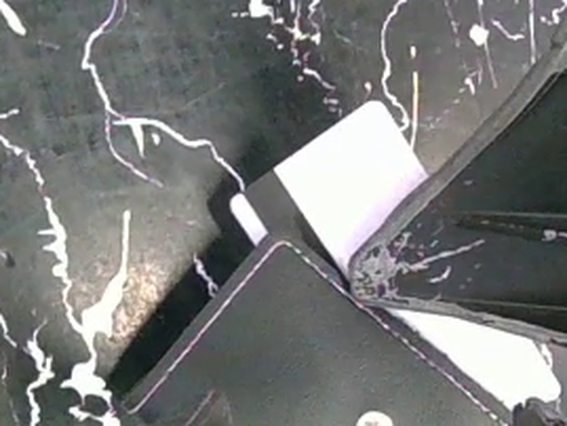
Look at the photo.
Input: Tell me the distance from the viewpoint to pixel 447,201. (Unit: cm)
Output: 18.4
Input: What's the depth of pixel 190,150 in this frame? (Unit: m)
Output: 0.236
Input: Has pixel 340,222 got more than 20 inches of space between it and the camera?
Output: no
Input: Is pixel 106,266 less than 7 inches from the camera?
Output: no
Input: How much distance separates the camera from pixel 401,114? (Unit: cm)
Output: 26.1
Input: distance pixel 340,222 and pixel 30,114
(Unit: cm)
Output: 8.5
